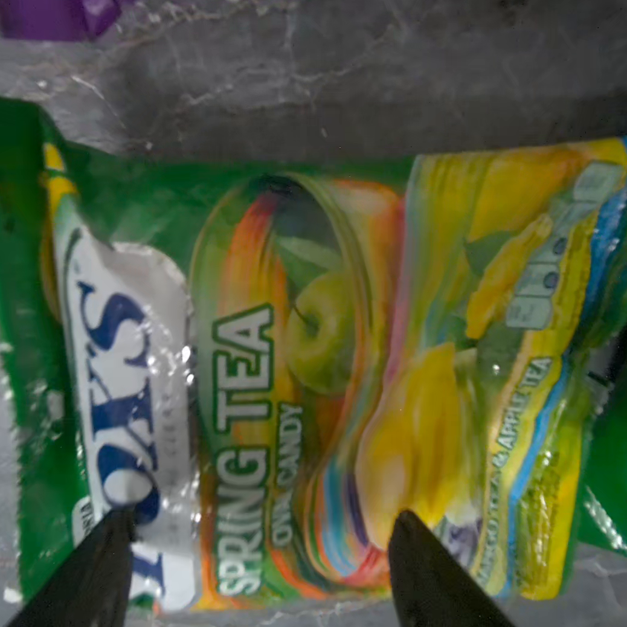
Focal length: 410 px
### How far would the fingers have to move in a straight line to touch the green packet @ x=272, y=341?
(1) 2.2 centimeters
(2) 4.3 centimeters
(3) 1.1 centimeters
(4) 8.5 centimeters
2

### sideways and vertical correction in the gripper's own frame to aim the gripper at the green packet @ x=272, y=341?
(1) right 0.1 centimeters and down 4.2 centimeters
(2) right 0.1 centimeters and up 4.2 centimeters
2

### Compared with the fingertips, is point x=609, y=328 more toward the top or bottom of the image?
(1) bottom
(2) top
2

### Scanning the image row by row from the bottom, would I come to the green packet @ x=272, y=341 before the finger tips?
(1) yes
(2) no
2

